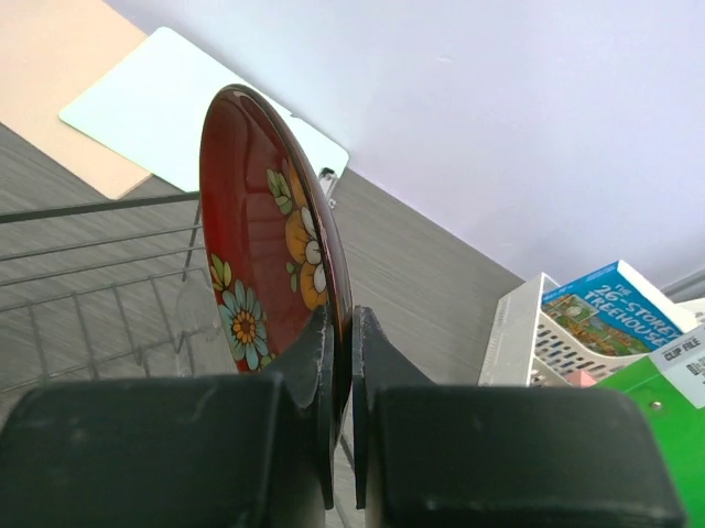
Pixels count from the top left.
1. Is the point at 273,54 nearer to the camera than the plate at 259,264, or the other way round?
Comparing the plate at 259,264 and the point at 273,54, the smaller distance from the camera belongs to the plate at 259,264.
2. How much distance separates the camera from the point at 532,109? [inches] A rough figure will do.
The camera is separated from the point at 532,109 by 22 inches.
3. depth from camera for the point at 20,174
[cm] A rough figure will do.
Measured from the camera, the point at 20,174 is 41 centimeters away.
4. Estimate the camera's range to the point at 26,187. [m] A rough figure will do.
The range from the camera to the point at 26,187 is 0.40 meters.
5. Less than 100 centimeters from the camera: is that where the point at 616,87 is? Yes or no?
yes
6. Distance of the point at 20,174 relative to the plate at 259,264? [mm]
distance from the plate at 259,264 to the point at 20,174 is roughly 344 millimeters
